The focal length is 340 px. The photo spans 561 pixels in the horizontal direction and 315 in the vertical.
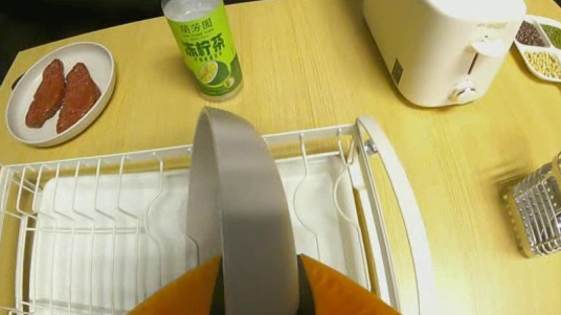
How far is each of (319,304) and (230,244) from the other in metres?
0.039

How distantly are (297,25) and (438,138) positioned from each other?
0.282 m

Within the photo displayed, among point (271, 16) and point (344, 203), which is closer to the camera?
point (344, 203)

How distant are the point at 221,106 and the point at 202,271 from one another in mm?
323

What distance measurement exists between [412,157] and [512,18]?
0.202 metres

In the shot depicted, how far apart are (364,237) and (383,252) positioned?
67 millimetres

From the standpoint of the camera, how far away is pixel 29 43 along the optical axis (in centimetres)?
54.6

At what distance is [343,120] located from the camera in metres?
0.393

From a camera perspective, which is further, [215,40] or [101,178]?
[101,178]

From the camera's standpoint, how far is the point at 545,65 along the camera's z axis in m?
0.385

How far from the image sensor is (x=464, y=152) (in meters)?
0.357

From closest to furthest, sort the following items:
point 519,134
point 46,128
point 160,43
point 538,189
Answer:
point 538,189 → point 519,134 → point 46,128 → point 160,43

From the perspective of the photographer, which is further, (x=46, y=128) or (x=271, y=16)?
(x=271, y=16)

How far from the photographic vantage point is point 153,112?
1.379ft

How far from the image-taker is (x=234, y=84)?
1.321ft

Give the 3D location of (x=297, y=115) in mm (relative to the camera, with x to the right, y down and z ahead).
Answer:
(21, -56, 402)

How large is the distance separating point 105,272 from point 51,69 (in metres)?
0.381

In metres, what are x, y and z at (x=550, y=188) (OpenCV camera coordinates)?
(0.273, 0.046, 0.266)

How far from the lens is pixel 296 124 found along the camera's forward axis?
397 millimetres

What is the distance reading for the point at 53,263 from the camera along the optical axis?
318 mm

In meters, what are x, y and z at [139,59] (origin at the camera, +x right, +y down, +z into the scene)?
(-0.216, -0.170, 0.475)

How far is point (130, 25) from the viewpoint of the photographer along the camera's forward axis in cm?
52.4

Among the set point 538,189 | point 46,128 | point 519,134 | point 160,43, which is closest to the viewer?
point 538,189
